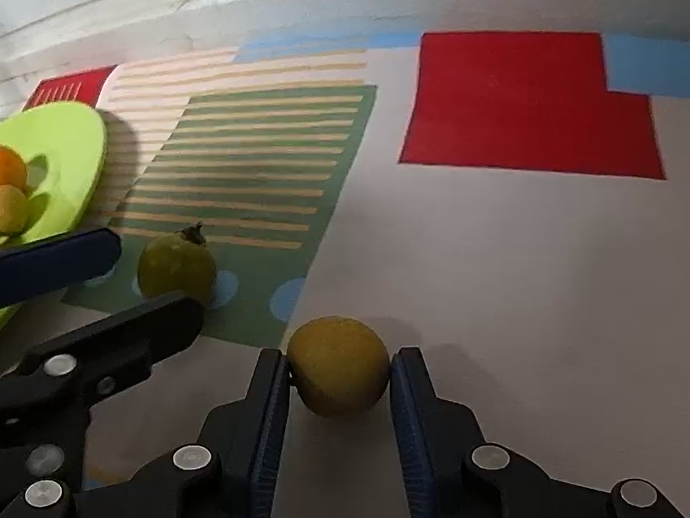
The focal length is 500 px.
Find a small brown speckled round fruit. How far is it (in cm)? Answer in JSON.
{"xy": [338, 359], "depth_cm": 11.0}
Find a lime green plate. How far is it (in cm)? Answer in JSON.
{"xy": [58, 140], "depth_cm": 25.2}
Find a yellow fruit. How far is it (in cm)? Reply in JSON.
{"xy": [4, 213], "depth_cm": 20.6}
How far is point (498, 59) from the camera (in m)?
0.21
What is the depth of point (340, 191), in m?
0.19
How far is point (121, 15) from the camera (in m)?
0.29
